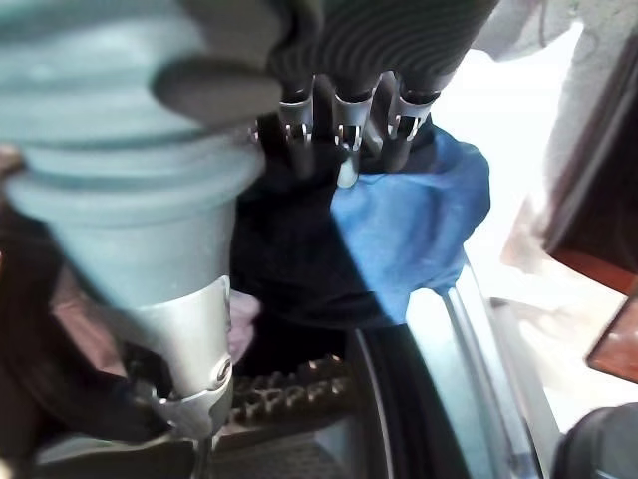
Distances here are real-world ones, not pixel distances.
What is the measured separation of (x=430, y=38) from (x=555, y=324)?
664 mm

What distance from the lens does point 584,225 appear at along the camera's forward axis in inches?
16.35

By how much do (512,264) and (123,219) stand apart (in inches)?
24.16

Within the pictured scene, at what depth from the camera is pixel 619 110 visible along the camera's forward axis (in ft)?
1.211

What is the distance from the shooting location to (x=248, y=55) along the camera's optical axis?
52 mm

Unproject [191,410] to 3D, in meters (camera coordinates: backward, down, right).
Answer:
(-0.095, 0.047, -0.034)

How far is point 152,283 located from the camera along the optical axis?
70mm

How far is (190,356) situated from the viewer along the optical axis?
0.275 feet

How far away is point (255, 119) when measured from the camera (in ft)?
0.199

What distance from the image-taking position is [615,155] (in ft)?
1.236

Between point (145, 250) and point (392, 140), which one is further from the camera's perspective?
point (392, 140)

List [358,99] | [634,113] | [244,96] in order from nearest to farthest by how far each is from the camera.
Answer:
[244,96]
[358,99]
[634,113]

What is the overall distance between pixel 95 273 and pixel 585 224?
1.780 feet

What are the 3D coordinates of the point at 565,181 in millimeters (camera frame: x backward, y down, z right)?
(-454, -106, 376)

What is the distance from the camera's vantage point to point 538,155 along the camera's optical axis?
452 millimetres

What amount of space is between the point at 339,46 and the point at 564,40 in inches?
20.00

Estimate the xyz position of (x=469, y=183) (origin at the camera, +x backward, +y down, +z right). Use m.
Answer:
(-0.164, -0.037, 0.085)

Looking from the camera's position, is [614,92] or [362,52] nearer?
[362,52]

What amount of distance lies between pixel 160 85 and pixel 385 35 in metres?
0.045

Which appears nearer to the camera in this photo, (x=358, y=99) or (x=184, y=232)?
(x=184, y=232)

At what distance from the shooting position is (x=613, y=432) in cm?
24.2

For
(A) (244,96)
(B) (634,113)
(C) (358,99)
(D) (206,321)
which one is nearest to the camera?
(A) (244,96)
